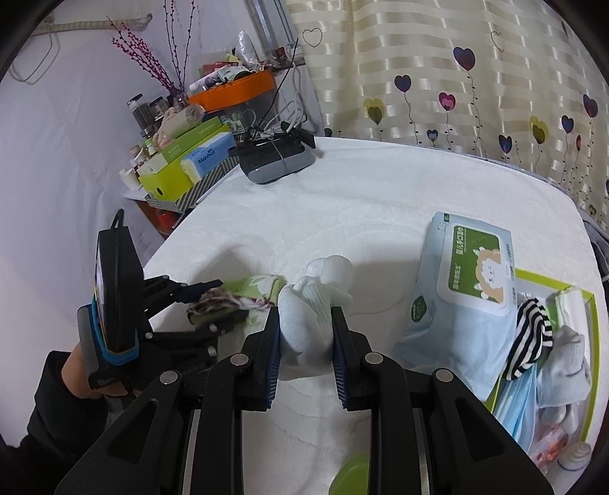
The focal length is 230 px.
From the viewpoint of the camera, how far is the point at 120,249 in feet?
0.402

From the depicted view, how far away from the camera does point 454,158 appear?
34.5 centimetres

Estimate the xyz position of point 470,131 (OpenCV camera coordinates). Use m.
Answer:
(0.450, -0.332, 0.442)

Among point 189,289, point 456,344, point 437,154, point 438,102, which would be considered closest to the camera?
point 456,344

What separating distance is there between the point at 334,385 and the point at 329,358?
110mm

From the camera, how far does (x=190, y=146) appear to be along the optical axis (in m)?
0.505

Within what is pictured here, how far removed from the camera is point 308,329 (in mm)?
92

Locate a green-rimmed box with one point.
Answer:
[531, 277]

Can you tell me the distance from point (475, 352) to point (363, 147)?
1.392 feet

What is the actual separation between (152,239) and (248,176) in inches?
36.44

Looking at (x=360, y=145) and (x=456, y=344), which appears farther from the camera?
(x=360, y=145)

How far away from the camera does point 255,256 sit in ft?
1.021

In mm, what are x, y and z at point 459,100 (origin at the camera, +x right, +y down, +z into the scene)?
(395, -390, 394)

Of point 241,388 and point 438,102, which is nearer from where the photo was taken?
point 241,388

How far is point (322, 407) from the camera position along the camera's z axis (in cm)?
17.1

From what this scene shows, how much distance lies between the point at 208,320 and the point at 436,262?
0.710 ft

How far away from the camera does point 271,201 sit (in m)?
0.386

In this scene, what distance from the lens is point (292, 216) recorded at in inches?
13.52
